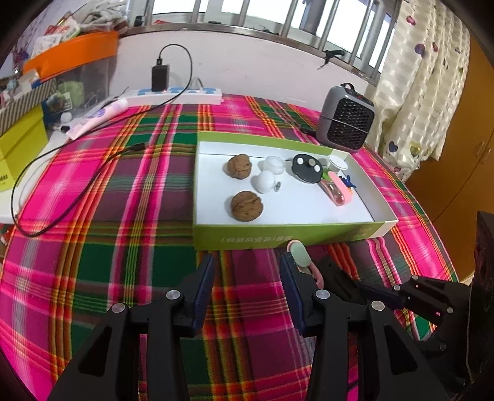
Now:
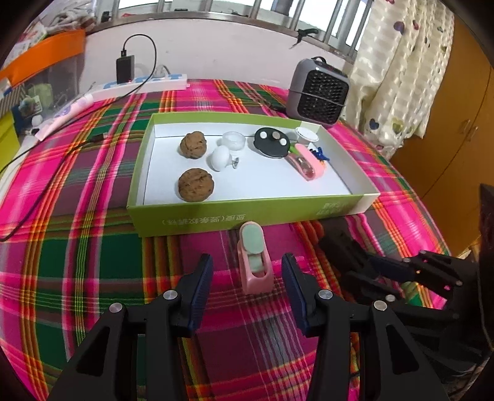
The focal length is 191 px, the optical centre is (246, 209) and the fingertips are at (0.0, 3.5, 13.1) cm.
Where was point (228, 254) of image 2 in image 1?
[274, 268]
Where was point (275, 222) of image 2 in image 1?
[312, 243]
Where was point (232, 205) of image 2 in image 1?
[285, 229]
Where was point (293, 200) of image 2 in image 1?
[327, 225]
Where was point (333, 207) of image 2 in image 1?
[359, 232]
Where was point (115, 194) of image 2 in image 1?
[164, 206]
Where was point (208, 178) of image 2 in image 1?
[258, 202]
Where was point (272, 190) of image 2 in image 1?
[308, 214]
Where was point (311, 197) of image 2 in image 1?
[342, 224]
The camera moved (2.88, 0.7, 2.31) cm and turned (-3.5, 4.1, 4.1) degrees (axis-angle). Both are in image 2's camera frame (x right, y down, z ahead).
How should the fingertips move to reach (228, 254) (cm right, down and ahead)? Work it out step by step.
Match in image 1: (274, 268)
Lens distortion: small
Without the rotation = (274, 268) rotated by (3.5, -4.1, -4.1) degrees = (263, 253)
Shift in x = 263 - 228 = 35 px
Pixels from centre = 263 - 246 = 17 px
Depth = (focal length × move right - pixels from centre × move ahead) / shift = (191 × 2.88 - 17 × 2.31) / 35 = (550.08 - 39.27) / 35 = 510.81 / 35 = 14.6 cm
Right of the camera = (x - centre x) × depth / focal length = (228 - 246) × 14.6 / 191 = -1.4 cm
Down from the camera = (y - centre y) × depth / focal length = (254 - 209) × 14.6 / 191 = 3.4 cm
From the fingertips = (right, down, depth) - fingertips = (-1.4, 3.4, 14.6) - (0.0, 3.5, 13.1) = (-1.4, -0.1, 1.5) cm
Between the fingers? no
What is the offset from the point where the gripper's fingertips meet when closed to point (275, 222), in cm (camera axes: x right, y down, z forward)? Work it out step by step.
Match in image 1: (312, 243)
Lens distortion: too large to triangulate
Depth ≈ 15.7 cm
Right of the camera = (x - centre x) × depth / focal length = (275 - 246) × 15.7 / 191 = 2.4 cm
Down from the camera = (y - centre y) × depth / focal length = (222 - 209) × 15.7 / 191 = 1.1 cm
From the fingertips = (right, down, depth) - fingertips = (2.4, 1.1, 15.7) - (0.0, 3.5, 13.1) = (2.4, -2.4, 2.6) cm
Between the fingers? no
